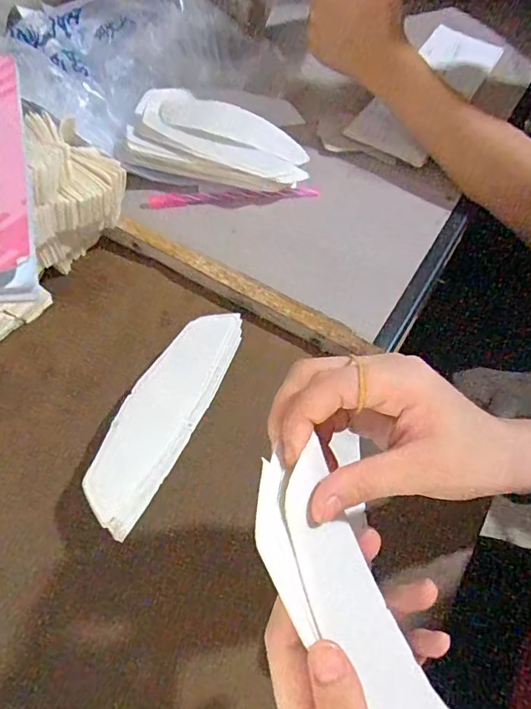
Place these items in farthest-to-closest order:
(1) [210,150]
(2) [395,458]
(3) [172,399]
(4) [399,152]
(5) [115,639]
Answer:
(4) [399,152]
(1) [210,150]
(3) [172,399]
(5) [115,639]
(2) [395,458]

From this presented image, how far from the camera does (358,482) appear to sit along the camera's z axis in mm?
218

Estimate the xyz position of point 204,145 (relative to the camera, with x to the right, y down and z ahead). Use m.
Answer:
(-0.062, -0.212, 0.504)

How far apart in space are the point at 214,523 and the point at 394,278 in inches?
11.95

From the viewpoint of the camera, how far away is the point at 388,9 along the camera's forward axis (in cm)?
51.3

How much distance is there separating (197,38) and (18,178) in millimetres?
342

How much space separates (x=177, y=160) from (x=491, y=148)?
31.3 centimetres

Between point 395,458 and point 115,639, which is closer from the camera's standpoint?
point 395,458

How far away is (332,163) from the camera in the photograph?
550 millimetres

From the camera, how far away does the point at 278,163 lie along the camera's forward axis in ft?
1.680

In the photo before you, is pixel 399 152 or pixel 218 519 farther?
pixel 399 152

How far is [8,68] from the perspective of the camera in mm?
413

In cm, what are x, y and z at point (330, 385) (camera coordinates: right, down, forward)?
(2.9, 1.4, 22.2)

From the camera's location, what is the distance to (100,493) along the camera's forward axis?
1.128 feet

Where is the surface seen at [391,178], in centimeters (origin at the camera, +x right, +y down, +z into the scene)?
(13.9, -19.4, 54.6)

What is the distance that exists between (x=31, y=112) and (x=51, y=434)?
0.284 m

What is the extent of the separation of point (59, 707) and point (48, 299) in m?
0.318

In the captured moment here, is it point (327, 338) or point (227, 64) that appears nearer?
point (327, 338)

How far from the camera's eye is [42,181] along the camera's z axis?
0.383 meters

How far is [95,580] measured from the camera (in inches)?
13.61

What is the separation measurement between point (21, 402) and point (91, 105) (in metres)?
0.347

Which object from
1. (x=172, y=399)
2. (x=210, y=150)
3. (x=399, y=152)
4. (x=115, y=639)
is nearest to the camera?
(x=115, y=639)

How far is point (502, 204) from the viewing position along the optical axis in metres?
0.513
